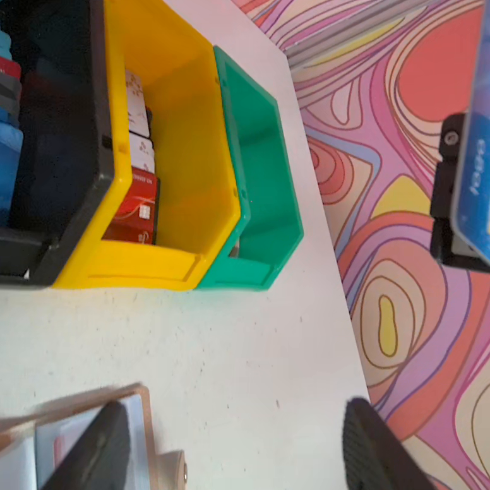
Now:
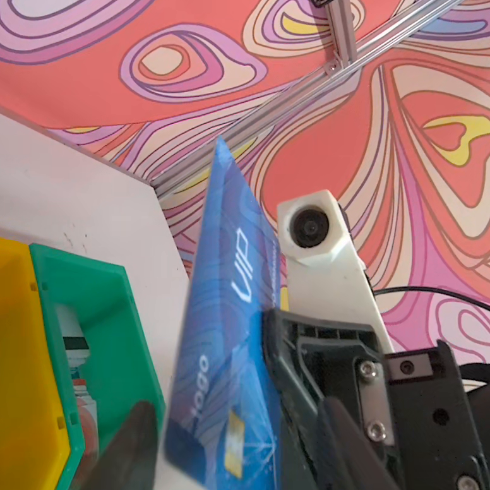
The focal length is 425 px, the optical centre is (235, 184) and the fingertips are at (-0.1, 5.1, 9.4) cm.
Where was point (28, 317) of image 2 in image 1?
[212, 105]
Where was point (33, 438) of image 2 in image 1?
[212, 199]
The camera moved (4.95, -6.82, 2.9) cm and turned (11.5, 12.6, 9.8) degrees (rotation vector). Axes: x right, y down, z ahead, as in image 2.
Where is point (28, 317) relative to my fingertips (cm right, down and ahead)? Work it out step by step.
Match in image 1: (212, 105)
Lens distortion: small, but non-square pixels can throw off triangulation
Depth by eye ≈ 29.5 cm
Right of the camera ≈ -14.5 cm
Down from the camera ≈ 8.7 cm
From the fingertips = (right, down, depth) − fingertips = (-14.5, 8.7, 29.5) − (-0.1, 5.1, 9.4) = (-14.4, 3.6, 20.1) cm
Between the fingers? no
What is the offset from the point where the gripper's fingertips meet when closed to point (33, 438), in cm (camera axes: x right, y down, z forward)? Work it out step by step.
Match in image 1: (212, 199)
Lens distortion: small, but non-square pixels can throw off triangulation
Depth by eye ≈ 26.5 cm
Right of the camera ≈ -12.6 cm
Down from the camera ≈ 14.8 cm
From the fingertips = (right, down, depth) − fingertips = (-12.6, 14.8, 26.5) − (-0.1, 5.1, 9.4) = (-12.5, 9.7, 17.1) cm
Between the fingers? no
